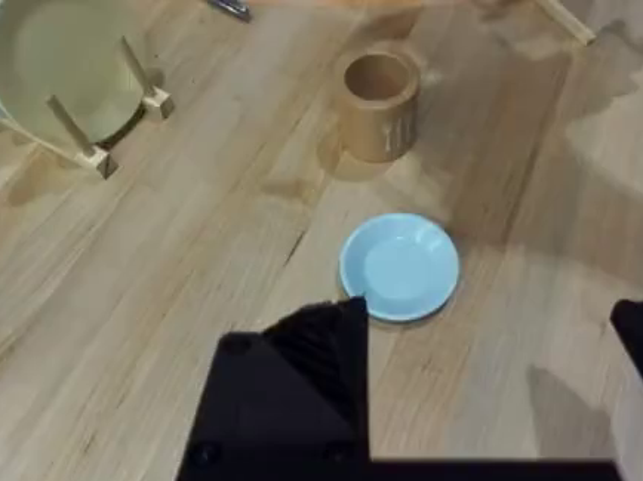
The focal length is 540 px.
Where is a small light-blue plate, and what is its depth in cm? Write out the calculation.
Position in the image: (400, 267)
Endpoints: (338, 267), (458, 267)
Apparent size = 458 - 338 = 120 px
Actual size ≈ 7.9 cm
Depth = focal length · actual size / apparent size = 540 · 7.9 / 120 = 35.5 cm
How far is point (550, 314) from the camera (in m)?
0.349
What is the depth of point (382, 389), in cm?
33.0
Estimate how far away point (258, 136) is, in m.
0.420
